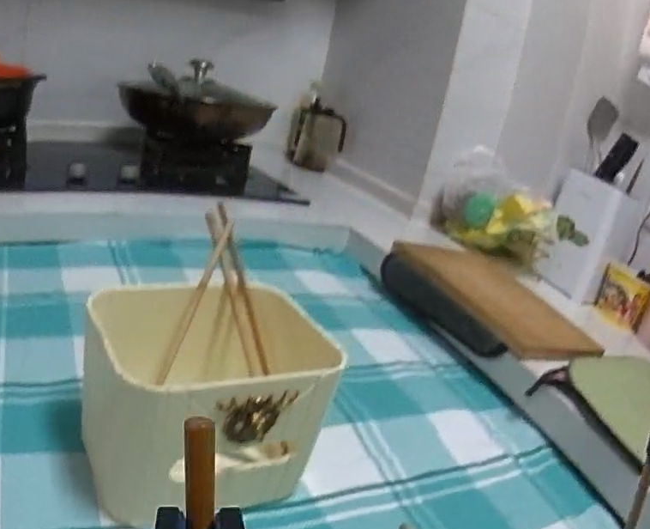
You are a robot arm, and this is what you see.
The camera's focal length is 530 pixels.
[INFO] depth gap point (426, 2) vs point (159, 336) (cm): 68.8
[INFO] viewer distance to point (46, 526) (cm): 28.3
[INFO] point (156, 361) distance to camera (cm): 40.0
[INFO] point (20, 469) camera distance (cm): 31.8
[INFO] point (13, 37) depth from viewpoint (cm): 99.4
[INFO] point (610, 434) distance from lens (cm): 50.6
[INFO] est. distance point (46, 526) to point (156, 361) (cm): 15.8
